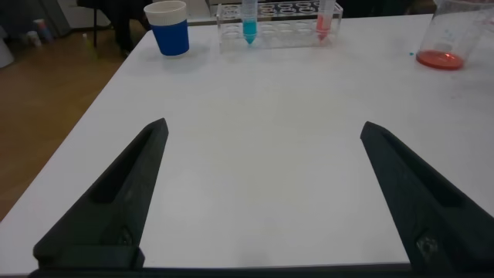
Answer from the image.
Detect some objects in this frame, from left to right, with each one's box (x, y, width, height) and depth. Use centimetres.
blue and white cup: [144, 1, 45, 55]; 44.3 cm
plastic test tube: [242, 0, 15, 45]; 47.3 cm
plastic test tube: [316, 0, 20, 41]; 47.3 cm
clear beaker: [416, 0, 78, 70]; 37.6 cm

